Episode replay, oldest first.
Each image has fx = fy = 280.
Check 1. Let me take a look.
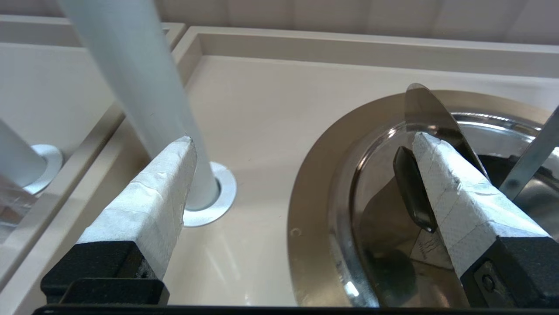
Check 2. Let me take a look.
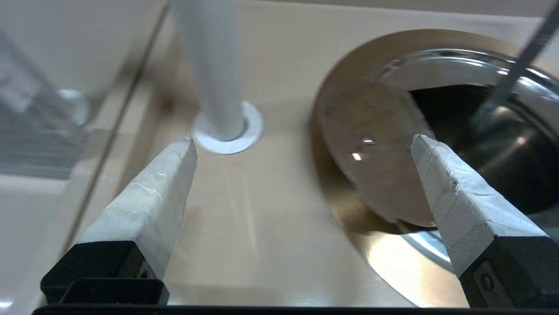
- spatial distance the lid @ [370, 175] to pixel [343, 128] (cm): 4.9
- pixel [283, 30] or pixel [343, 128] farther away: pixel [283, 30]
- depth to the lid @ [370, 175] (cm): 22.6
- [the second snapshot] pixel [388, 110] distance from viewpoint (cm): 26.6
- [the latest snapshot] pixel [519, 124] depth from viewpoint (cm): 25.7
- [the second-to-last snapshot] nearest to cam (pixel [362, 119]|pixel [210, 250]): pixel [210, 250]
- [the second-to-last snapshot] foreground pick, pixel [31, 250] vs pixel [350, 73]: pixel [31, 250]
